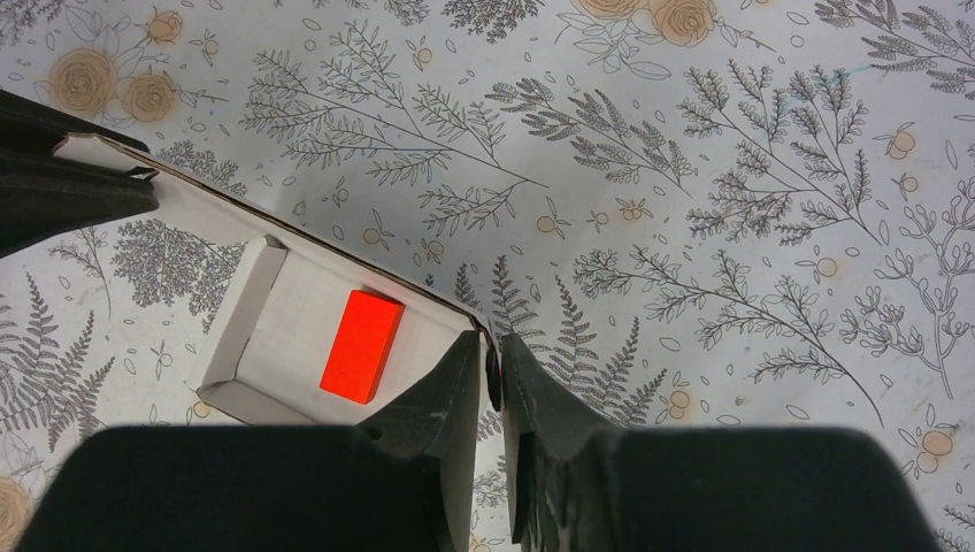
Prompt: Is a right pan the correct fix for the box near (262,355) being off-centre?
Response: No

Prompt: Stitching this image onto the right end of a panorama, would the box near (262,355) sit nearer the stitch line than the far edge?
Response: Yes

